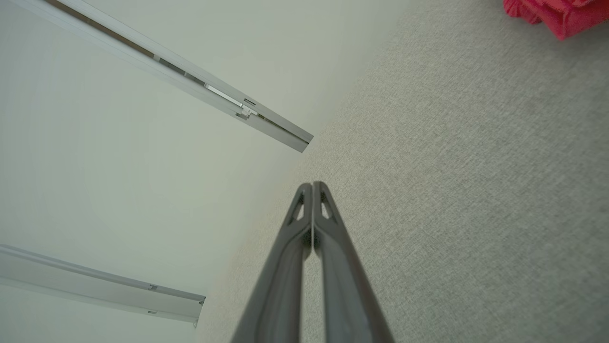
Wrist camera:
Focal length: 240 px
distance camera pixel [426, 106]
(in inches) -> The depth is 9.0 in.
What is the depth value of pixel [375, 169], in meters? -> It's about 0.250 m away.
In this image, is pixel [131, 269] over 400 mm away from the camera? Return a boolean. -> True
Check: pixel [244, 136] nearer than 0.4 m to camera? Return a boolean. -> False
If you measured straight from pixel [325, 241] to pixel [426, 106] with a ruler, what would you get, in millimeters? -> It comes to 211 mm.
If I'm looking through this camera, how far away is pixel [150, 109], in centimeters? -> That's 68.6 cm.
